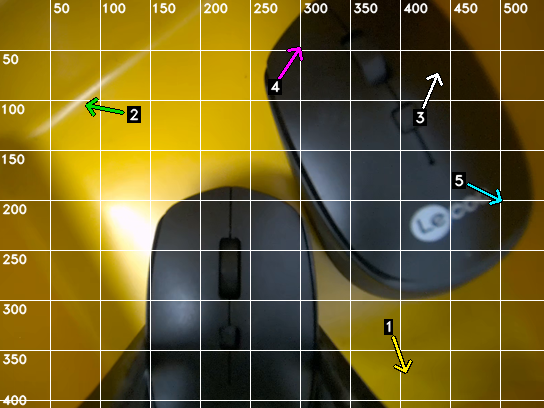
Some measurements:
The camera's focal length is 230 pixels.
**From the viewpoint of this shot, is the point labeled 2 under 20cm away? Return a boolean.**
True

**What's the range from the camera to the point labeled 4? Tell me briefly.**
7.5cm.

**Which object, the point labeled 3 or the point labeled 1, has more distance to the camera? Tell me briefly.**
Farther: the point labeled 1

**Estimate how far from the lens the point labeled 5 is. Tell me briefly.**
7.1cm, roughly.

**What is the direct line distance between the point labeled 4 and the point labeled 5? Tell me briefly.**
Roughly 7.0cm in a straight line.

